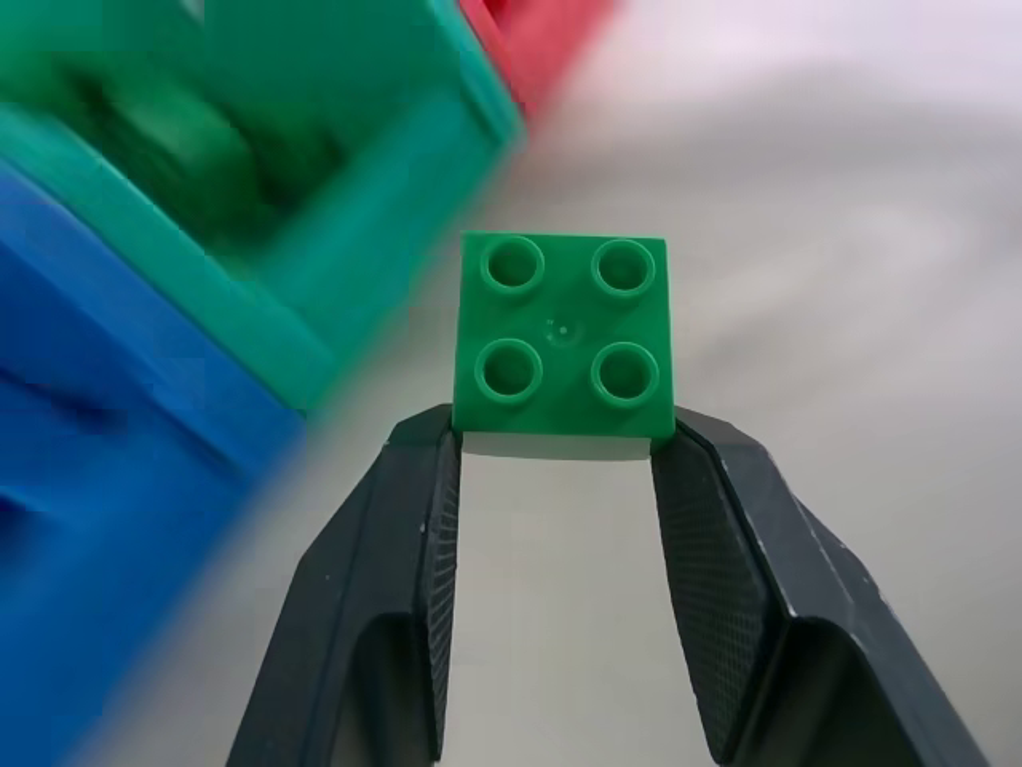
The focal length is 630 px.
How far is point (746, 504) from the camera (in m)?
0.068
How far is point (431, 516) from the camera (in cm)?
6.9
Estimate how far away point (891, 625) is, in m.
0.059
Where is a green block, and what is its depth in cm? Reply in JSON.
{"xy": [566, 312], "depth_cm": 9.3}
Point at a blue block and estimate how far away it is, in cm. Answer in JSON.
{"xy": [139, 438], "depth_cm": 12.4}
